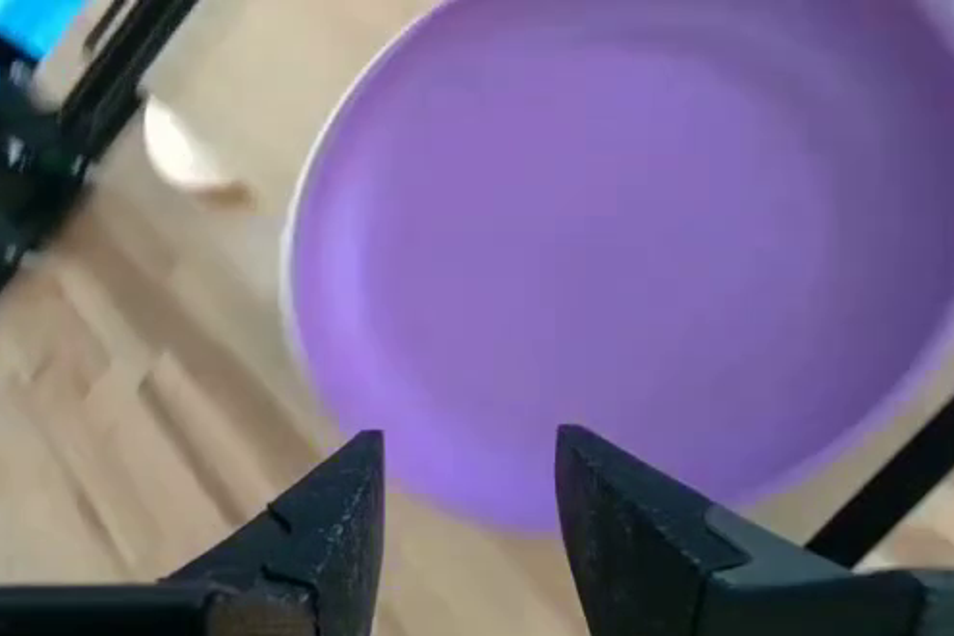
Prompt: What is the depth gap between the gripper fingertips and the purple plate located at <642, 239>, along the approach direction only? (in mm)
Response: Still 101 mm.

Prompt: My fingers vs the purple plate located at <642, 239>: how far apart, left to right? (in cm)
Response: That's 6.2 cm to the right.

